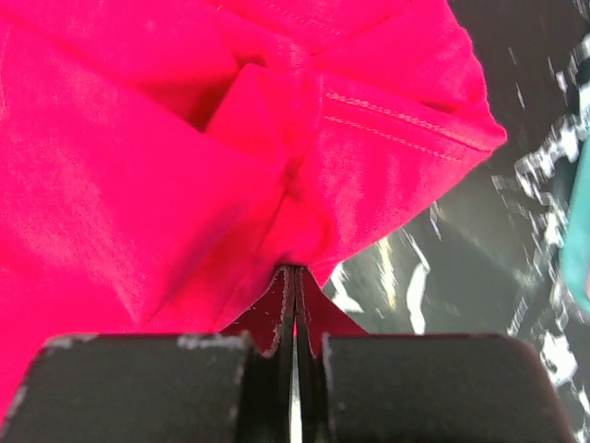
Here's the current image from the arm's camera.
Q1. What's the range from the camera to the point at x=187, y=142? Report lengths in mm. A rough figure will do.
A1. About 126 millimeters from the camera.

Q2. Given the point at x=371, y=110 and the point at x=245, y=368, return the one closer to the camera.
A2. It's the point at x=245, y=368.

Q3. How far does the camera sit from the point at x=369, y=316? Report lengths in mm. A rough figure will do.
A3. Close to 170 millimeters.

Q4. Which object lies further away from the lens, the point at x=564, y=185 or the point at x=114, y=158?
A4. That's the point at x=564, y=185.

